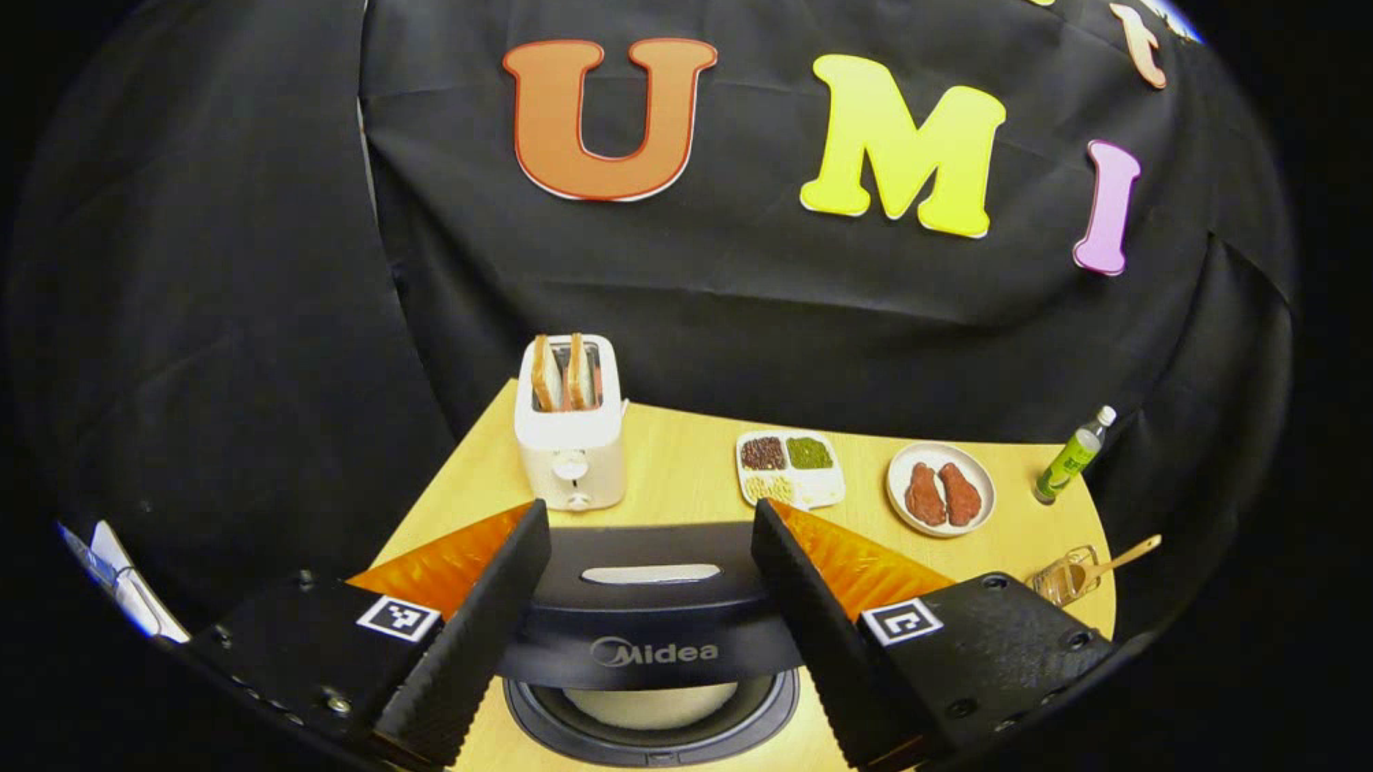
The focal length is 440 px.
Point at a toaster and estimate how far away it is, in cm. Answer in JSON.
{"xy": [572, 420], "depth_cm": 41.8}
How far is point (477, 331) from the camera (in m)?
0.79
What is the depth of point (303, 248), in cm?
51.1
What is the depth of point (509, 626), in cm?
8.9
